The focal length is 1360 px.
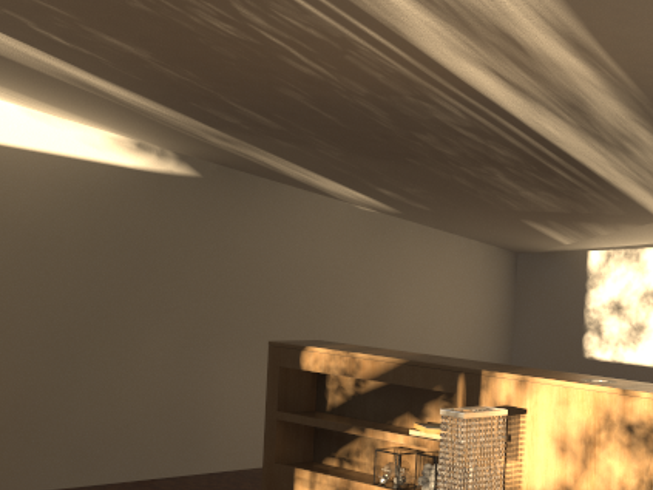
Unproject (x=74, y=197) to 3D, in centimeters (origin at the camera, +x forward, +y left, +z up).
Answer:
(776, 137, 26)

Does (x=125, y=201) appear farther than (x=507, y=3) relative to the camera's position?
Yes

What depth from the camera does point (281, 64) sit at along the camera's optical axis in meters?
5.41

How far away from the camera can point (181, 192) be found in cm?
822

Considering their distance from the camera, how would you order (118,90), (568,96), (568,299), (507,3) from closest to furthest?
1. (507,3)
2. (568,96)
3. (118,90)
4. (568,299)

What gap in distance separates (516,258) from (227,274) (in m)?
2.67

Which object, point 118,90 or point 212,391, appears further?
point 212,391

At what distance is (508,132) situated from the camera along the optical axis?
5900 mm

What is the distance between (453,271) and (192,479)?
261 cm

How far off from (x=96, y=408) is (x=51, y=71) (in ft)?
7.39

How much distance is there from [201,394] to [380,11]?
4.38 m

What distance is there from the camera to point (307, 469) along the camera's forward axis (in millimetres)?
6291

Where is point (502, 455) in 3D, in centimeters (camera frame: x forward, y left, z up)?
(530, -69, -83)

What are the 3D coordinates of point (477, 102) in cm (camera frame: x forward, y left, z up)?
(544, -61, 57)

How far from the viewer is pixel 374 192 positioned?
8.39m

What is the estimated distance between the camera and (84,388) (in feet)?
25.7

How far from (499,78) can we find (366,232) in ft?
14.0

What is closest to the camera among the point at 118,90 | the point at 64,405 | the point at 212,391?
the point at 118,90

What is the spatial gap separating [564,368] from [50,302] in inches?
154

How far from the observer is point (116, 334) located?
7967 mm

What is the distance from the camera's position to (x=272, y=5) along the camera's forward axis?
4.59 metres

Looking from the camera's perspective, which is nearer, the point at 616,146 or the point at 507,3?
the point at 507,3

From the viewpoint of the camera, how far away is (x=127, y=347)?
26.3 ft
